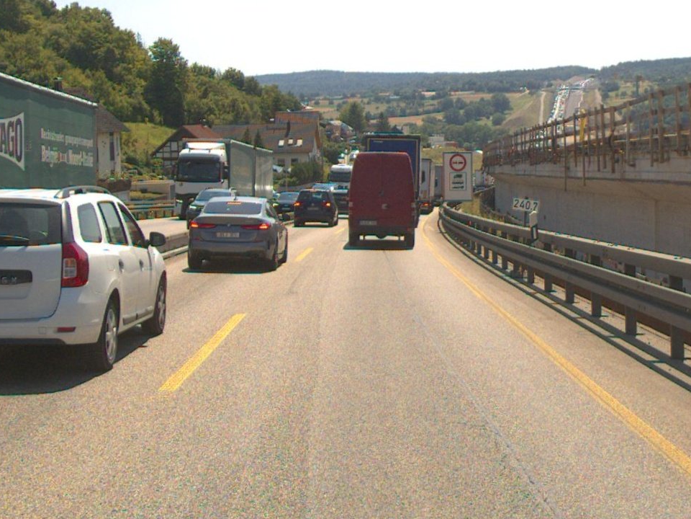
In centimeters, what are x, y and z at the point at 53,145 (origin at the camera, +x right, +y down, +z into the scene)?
(-790, -293, 3163)

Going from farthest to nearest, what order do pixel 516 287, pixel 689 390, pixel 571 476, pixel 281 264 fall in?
1. pixel 281 264
2. pixel 516 287
3. pixel 689 390
4. pixel 571 476

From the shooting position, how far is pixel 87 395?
9.10 meters

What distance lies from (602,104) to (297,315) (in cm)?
2384

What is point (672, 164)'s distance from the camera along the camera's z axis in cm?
2926

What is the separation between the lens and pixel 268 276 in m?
21.9

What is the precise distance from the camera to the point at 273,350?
11.6m

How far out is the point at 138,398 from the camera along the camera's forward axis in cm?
886

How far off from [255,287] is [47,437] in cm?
1177

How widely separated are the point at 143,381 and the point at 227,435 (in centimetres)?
236

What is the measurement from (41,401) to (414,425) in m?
2.85

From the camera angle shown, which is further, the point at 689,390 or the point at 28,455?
the point at 689,390

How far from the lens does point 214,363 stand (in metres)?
10.7

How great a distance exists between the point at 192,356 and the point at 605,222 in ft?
111

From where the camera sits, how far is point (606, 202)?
42.5 metres

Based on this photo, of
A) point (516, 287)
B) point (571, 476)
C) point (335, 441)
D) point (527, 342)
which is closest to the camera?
point (571, 476)

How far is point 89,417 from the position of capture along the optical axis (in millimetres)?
8144

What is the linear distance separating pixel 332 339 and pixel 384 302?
4.45m

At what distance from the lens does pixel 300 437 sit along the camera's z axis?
24.5 ft

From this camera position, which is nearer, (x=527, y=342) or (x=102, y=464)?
(x=102, y=464)

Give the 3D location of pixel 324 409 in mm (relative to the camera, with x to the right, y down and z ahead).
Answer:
(-143, 1026, 8414)

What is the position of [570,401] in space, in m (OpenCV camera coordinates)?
(1.73, 1.03, 8.93)

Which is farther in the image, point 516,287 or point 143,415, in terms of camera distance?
point 516,287
